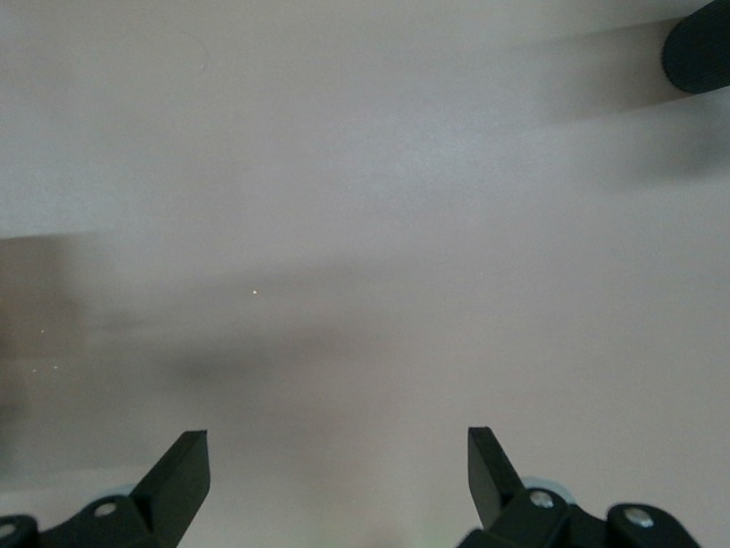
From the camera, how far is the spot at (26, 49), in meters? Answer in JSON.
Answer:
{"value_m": 0.560}
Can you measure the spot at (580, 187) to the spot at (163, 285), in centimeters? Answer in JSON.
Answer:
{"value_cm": 57.8}
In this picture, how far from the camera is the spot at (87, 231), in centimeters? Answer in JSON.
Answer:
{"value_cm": 59.9}
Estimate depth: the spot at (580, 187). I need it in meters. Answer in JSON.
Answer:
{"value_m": 0.577}
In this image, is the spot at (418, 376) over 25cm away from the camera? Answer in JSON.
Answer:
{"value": true}
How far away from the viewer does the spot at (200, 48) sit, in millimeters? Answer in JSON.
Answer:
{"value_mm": 557}
